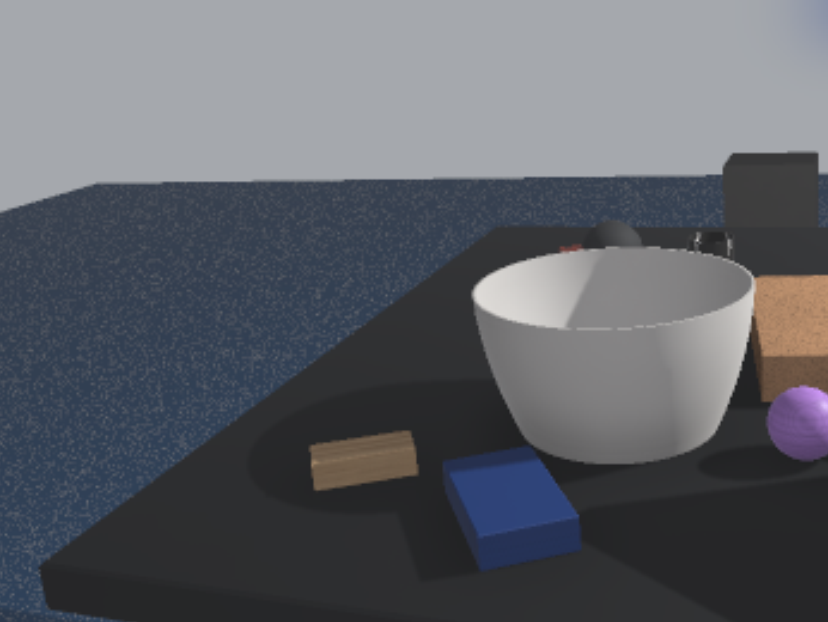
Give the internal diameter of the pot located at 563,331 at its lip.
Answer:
around 18 centimetres
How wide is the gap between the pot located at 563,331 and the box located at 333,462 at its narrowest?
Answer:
around 6 centimetres
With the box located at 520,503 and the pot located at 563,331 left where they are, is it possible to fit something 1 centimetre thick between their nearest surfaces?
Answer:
yes
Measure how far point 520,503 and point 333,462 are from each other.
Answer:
around 13 centimetres
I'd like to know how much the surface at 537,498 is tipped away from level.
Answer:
around 0°
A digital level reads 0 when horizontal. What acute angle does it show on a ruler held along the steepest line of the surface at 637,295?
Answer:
around 78°
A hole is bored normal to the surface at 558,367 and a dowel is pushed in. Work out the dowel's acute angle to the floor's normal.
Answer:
around 81°
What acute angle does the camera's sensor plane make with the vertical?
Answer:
around 17°
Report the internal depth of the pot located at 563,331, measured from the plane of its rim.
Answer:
around 9 centimetres
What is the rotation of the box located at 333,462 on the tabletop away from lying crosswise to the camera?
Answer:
around 7°
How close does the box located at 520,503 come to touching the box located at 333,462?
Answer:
around 3 centimetres
